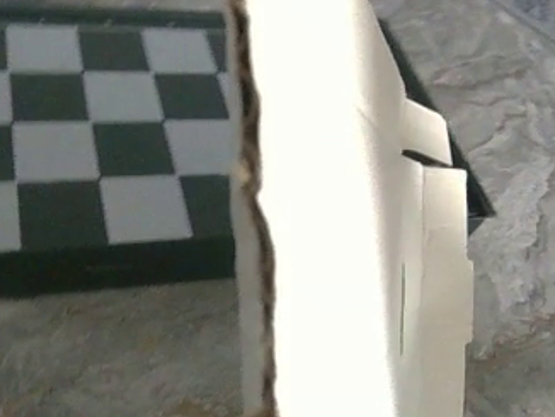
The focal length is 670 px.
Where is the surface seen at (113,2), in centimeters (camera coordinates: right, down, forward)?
(-12.0, -15.0, 48.7)

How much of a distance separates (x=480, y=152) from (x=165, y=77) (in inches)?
9.24

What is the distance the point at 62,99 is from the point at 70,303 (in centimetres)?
11.1

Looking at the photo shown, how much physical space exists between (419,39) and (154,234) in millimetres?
334

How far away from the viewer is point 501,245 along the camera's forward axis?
0.432 metres

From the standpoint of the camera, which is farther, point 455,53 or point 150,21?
point 455,53

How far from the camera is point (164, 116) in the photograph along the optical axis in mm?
370

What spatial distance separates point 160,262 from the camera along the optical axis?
333 millimetres

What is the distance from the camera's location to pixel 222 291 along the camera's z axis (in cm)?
35.6

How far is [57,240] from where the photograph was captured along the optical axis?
0.302 meters

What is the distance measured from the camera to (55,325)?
0.318 m

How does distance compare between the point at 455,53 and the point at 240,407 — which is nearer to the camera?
the point at 240,407

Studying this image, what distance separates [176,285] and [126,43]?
0.152m

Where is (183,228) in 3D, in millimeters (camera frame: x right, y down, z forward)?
(-46, 10, 324)

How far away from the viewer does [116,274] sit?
331 mm

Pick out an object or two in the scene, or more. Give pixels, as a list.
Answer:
- paper box [348,179]

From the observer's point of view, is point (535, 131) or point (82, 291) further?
point (535, 131)

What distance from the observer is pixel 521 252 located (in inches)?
17.06
